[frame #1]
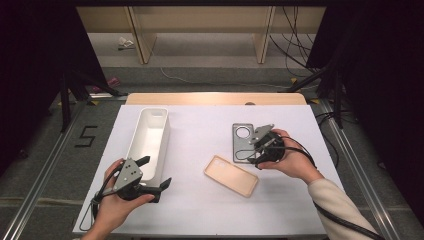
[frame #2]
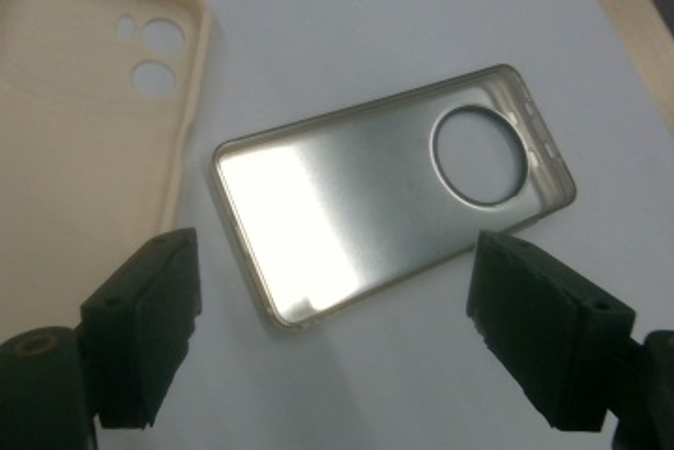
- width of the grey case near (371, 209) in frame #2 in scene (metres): 0.081
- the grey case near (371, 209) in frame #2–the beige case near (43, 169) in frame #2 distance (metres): 0.132
